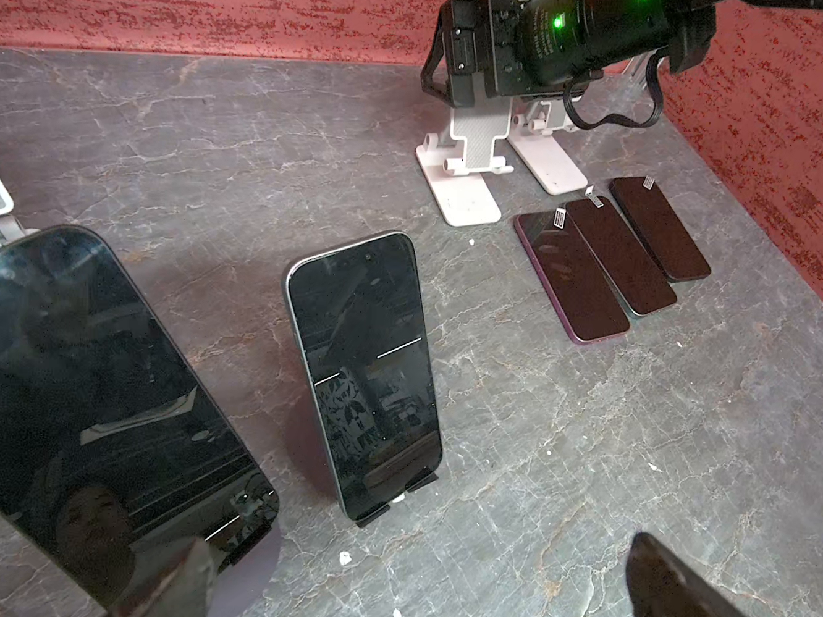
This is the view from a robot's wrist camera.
1. Would the centre of the photo get closer to the dark phone at (570, 273) if the dark phone at (570, 273) were nudged slightly rightward?
[A] no
[B] yes
A
2. If this photo were cut into a left photo and a right photo, which one, right or left, would the dark phone at (570, 273) mostly be missing from?
[A] right
[B] left
B
3. When the smaller phone at (636, 276) is dragged toward the photo's centre, which side of it leads, right or left?
[A] left
[B] right
A
